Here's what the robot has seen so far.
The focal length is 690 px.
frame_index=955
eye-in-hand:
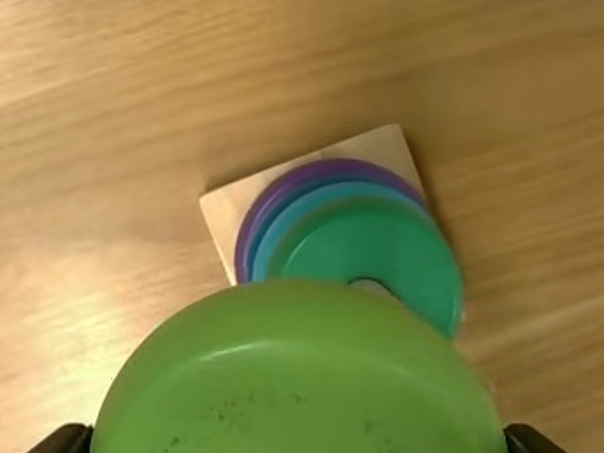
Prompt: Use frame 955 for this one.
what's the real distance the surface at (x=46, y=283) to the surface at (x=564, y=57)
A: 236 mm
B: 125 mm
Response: A: 236 mm

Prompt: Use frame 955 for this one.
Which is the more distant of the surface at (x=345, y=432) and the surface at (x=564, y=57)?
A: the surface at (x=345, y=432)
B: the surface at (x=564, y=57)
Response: B: the surface at (x=564, y=57)

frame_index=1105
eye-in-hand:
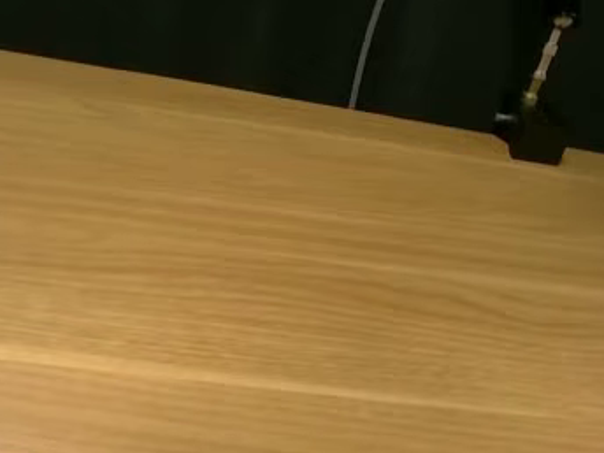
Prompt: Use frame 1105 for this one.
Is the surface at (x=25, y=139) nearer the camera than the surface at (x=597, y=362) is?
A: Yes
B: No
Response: B: No

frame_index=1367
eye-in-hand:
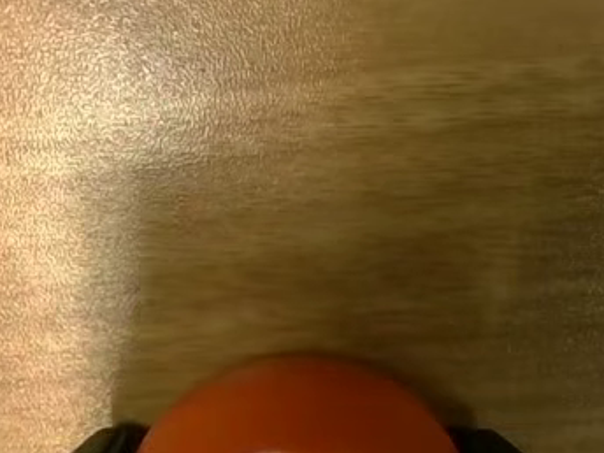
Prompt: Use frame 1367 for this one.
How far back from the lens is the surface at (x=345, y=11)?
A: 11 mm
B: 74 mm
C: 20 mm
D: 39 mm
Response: B: 74 mm

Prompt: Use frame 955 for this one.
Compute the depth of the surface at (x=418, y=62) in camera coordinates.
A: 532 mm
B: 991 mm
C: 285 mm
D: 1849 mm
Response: C: 285 mm

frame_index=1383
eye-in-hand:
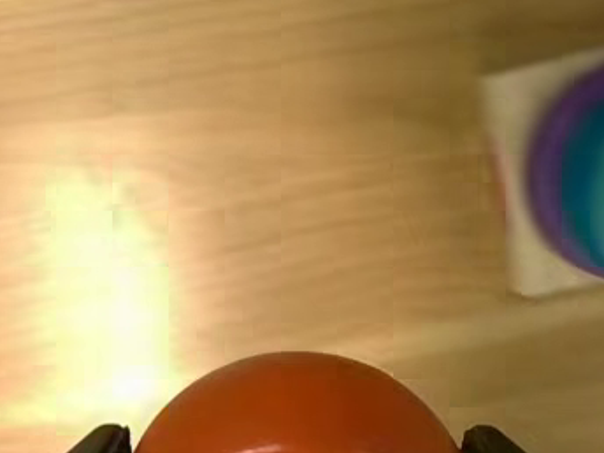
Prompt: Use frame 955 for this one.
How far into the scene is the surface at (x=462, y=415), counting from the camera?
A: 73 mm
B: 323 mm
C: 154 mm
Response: A: 73 mm

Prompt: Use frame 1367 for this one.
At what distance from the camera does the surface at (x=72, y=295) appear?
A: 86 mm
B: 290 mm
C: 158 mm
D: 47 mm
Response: A: 86 mm

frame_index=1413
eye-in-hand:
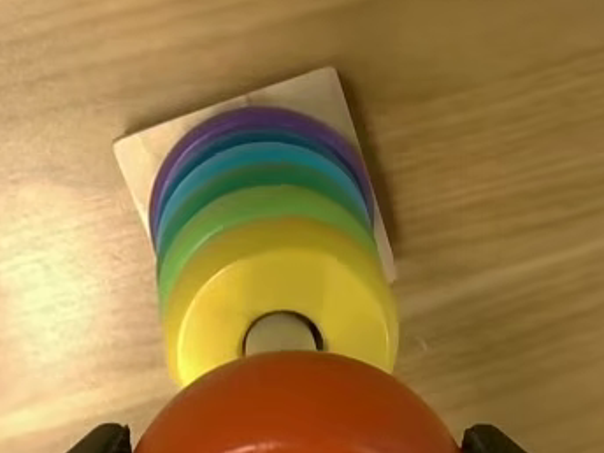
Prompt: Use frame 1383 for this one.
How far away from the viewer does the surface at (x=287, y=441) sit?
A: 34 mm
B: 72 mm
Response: B: 72 mm

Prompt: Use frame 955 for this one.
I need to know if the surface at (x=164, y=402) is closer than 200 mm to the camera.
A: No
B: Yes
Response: B: Yes

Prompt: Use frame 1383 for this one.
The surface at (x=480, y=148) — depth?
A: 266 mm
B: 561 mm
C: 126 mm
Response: A: 266 mm

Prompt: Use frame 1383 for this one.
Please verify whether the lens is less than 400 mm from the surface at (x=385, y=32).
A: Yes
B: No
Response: A: Yes

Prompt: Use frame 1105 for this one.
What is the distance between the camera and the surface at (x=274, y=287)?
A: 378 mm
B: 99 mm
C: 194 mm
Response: A: 378 mm

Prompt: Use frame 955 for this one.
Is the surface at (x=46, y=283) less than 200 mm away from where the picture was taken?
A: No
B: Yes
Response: A: No

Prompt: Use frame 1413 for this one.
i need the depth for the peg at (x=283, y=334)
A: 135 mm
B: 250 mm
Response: A: 135 mm

